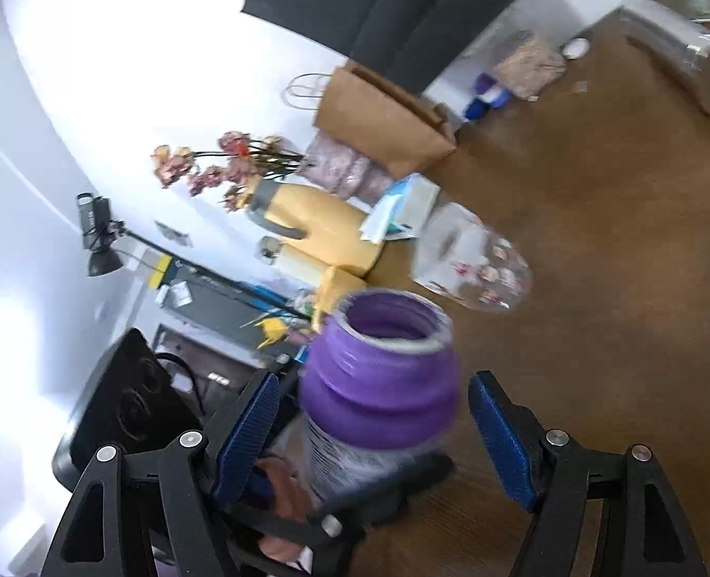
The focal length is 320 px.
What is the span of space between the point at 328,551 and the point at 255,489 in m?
0.091

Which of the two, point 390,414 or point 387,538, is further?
point 387,538

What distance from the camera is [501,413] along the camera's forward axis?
8.3 centimetres

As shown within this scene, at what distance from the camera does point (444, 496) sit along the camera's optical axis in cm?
22.3

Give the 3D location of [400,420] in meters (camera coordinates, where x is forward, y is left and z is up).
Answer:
(0.095, -0.014, -0.042)

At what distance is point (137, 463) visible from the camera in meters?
0.065

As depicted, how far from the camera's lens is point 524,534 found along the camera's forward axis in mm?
140

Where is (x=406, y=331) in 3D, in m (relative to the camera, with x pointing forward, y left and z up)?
(0.116, -0.019, -0.016)

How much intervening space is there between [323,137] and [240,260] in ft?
5.541

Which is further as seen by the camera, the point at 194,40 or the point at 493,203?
the point at 194,40

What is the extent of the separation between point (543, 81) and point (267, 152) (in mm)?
567

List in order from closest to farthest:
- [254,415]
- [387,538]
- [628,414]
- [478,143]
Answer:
[254,415] → [628,414] → [387,538] → [478,143]

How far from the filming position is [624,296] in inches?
6.10

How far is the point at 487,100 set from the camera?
1.410ft

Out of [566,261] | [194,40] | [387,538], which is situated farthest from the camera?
[194,40]

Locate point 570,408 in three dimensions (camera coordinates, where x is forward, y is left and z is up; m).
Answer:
(0.163, -0.138, -0.079)

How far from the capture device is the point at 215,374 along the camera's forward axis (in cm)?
428.1

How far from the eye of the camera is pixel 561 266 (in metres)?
0.220

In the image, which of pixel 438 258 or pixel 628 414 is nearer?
pixel 628 414

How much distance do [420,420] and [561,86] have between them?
1.406 ft

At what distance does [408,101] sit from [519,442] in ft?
1.924

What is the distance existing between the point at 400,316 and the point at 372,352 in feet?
0.089

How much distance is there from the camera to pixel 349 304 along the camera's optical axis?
11.2 cm
